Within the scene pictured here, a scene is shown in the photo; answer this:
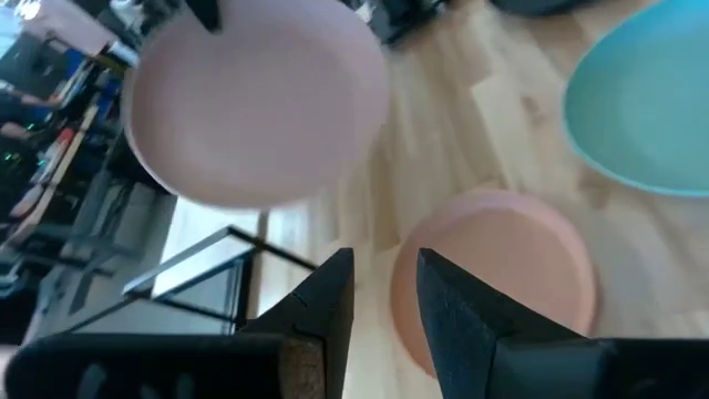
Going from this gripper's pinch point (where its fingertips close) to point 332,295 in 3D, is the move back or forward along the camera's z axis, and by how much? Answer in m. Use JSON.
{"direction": "back", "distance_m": 0.036}

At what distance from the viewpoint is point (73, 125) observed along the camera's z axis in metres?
3.530

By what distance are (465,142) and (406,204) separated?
104mm

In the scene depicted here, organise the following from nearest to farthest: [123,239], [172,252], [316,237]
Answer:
[172,252] → [316,237] → [123,239]

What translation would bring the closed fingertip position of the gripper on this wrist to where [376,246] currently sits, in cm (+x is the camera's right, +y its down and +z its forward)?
(1.4, 3.5, 33.8)

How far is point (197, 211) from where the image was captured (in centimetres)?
45.5

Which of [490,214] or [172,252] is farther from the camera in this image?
[172,252]

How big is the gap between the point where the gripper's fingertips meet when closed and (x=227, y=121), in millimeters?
227

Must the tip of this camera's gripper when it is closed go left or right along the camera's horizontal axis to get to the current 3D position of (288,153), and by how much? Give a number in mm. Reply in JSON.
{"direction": "left", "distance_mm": 62}

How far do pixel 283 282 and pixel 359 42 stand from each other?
0.362 metres

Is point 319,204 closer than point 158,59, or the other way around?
point 158,59

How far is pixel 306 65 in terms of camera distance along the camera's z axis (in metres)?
0.290

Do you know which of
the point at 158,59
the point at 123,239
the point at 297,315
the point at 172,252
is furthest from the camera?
the point at 123,239

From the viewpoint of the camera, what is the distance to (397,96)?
55.2cm

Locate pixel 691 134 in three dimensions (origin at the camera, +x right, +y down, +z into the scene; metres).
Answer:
(0.271, -0.055, 0.288)

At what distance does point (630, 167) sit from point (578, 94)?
8.6 centimetres

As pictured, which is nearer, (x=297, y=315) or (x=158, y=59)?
(x=297, y=315)

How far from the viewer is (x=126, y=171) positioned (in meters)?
3.475

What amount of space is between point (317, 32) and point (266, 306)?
0.388 meters

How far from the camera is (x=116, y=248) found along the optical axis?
129.31 inches

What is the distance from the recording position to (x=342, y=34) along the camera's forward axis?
0.287 meters

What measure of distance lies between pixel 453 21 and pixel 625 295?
448 mm

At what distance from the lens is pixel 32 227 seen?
2.855 meters

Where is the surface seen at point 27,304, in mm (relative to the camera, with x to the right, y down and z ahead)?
(-3306, 1016, 3561)

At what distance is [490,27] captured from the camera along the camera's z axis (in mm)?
491

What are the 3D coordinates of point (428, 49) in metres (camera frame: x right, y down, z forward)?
(0.111, -0.239, 0.556)

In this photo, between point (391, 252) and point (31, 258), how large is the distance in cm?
399.9
